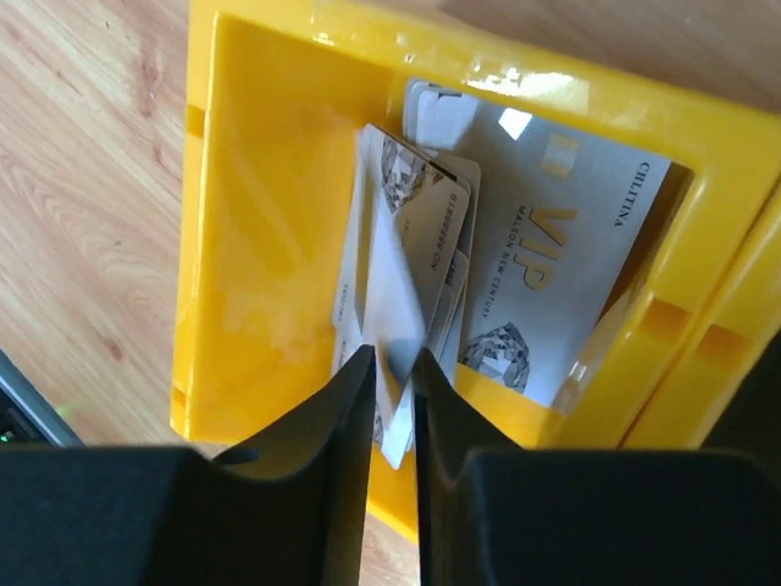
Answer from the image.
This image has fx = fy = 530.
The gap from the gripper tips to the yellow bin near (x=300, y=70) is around eight centimetres.
